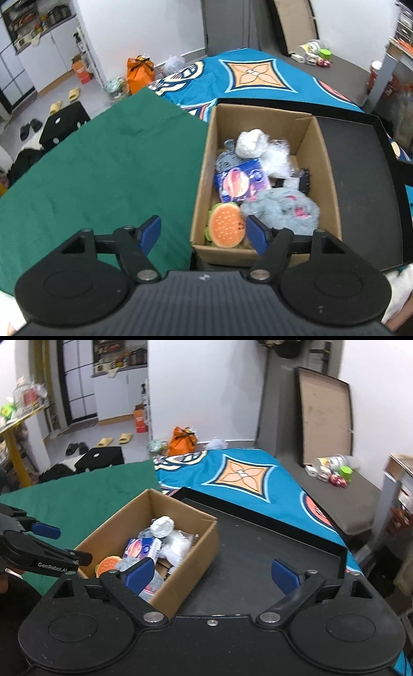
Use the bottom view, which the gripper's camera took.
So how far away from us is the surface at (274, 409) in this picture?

Close to 131.9 cm.

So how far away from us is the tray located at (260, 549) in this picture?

Close to 37.4 cm.

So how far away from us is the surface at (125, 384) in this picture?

Close to 201.2 cm.

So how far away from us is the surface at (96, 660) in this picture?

Close to 3.3 cm.

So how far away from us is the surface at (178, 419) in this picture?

Close to 143.5 cm.

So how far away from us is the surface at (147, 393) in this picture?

Close to 137.5 cm.

